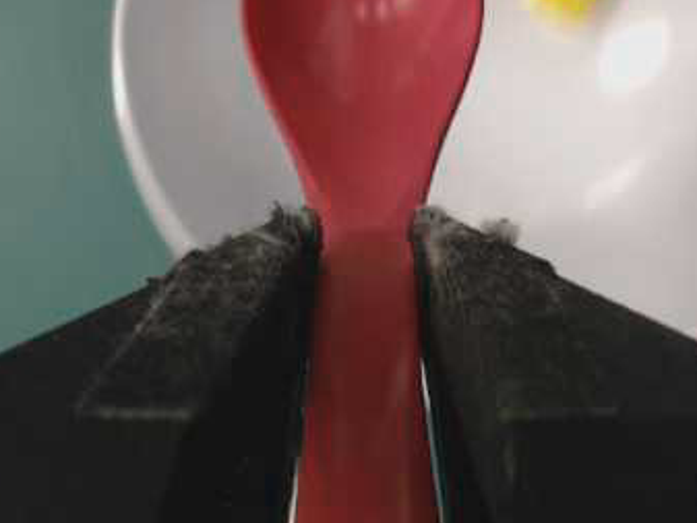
What distance is the spot at <178, 65> from the camera at? Answer: Approximately 29.5 centimetres
How far do you reckon the spot at <92, 50> is from the spot at <178, 65>? Answer: Approximately 6.6 centimetres
So how far away from us is the spot at <58, 158> in this picture? Answer: Approximately 35.2 centimetres
how far the spot at <58, 158> from the spot at <511, 32> Answer: Approximately 12.2 centimetres
Is the spot at <604, 238> less than 20 centimetres from the camera? True or false? Answer: False
How far apart are the spot at <623, 98> and the spot at <604, 238> in real space, point to point? Answer: Approximately 3.5 centimetres
So how far away from us is the spot at <92, 50> in this picture? Answer: Approximately 35.3 centimetres
What distance is the spot at <487, 27> from the camera at? Answer: Approximately 32.2 centimetres
